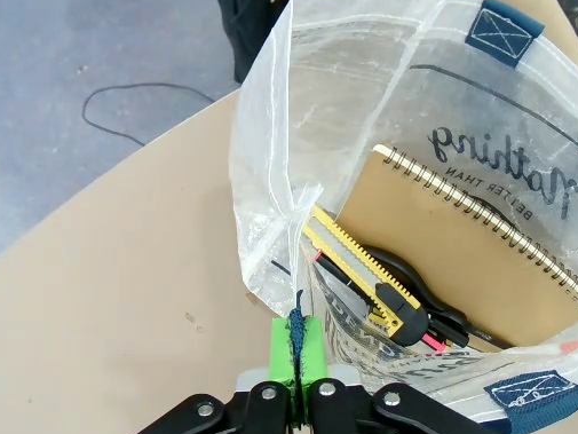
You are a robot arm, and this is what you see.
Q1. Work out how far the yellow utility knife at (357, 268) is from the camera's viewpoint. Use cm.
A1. The depth is 28.4 centimeters.

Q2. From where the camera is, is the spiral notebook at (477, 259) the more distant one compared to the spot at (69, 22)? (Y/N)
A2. N

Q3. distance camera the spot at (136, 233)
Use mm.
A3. It's about 384 millimeters away.

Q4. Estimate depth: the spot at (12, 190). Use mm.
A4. I'd estimate 1351 millimeters.

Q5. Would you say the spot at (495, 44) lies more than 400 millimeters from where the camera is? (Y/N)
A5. N

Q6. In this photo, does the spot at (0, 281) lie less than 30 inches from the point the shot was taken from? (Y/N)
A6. Y

